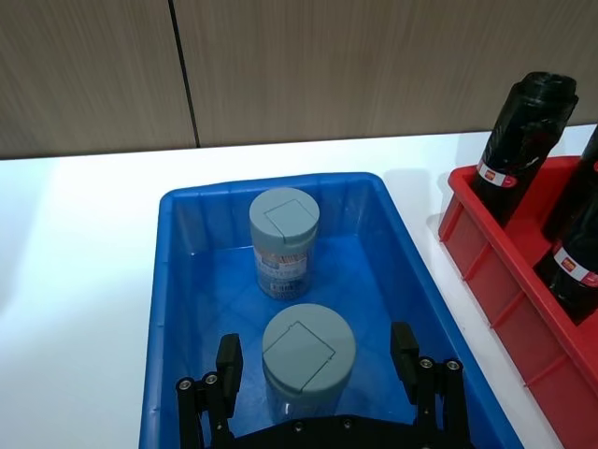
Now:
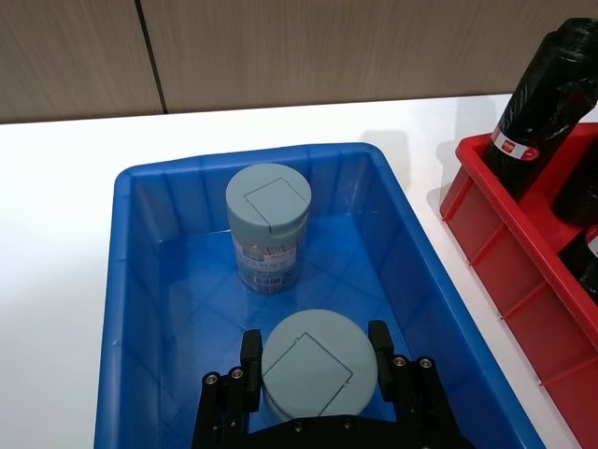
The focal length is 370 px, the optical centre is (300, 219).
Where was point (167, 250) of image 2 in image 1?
[198, 261]
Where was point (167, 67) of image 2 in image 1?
[202, 109]
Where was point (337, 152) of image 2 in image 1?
[343, 180]
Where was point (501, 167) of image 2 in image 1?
[485, 193]
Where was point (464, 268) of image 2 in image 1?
[458, 283]
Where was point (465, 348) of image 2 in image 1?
[445, 340]
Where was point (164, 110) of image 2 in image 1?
[197, 145]
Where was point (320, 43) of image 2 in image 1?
[332, 88]
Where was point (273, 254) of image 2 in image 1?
[287, 263]
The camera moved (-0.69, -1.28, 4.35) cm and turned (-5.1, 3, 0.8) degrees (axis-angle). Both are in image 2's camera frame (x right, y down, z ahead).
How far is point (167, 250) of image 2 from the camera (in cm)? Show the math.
Same point in image 1: (198, 261)
Lens distortion: small
Corrected for the turn = (198, 261) rotated by (5.1, -3, -0.8) degrees = (178, 230)
Disparity in y = 230 - 250 = -20 px
Pixels from centre = 230 - 219 = 11 px
Depth = (focal length * move down - pixels from centre * move ahead) / disparity = (370 * (-1.28) - 11 * 4.35) / (-20) = (-473.6 - 47.85) / (-20) = -521.45 / (-20) = 26.1 cm
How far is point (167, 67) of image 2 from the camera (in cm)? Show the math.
Same point in image 1: (202, 109)
Lens distortion: small
Corrected for the turn = (202, 109) rotated by (5.1, -3, -0.8) degrees = (176, 72)
Disparity in x = 176 - 167 = 9 px, too small to triangulate
Depth: about 34.6 cm
